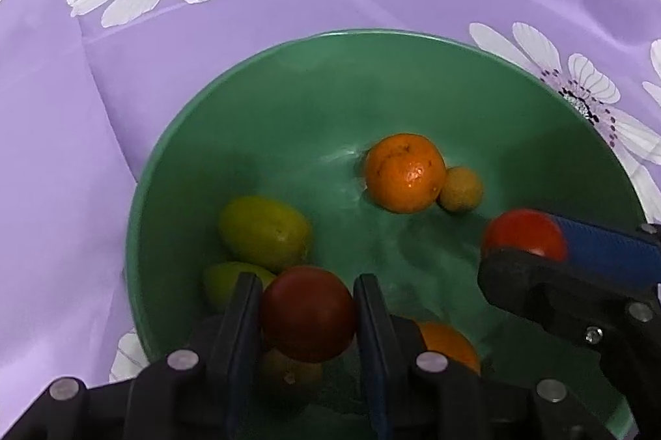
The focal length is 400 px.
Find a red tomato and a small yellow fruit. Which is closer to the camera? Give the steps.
Red tomato: pixel (305, 307), depth ~ 10.6 cm
Small yellow fruit: pixel (461, 192), depth ~ 20.6 cm
Comparison: 10.6 < 20.6
Closer: red tomato
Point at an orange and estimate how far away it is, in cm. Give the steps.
Location: (403, 169)
Opposite edges: (396, 134), (413, 212)
Size in pixels = sqrt((413 - 396)**2 + (212 - 134)**2) = 80 px
Physical size ~ 4.1 cm
Distance from the camera = focal length * physical size / size in pixels = 400 * 4.1 / 80 = 20.5 cm
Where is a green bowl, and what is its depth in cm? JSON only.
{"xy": [284, 125], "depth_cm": 20.0}
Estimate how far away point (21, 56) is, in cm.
29.1
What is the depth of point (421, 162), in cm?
19.5
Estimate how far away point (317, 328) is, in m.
0.10
